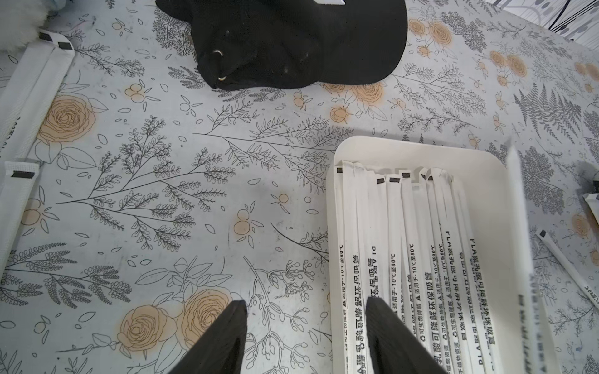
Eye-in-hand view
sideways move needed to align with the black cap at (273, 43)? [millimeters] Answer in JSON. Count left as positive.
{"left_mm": 26}
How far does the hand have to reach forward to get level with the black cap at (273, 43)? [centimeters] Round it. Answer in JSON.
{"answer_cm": 16}
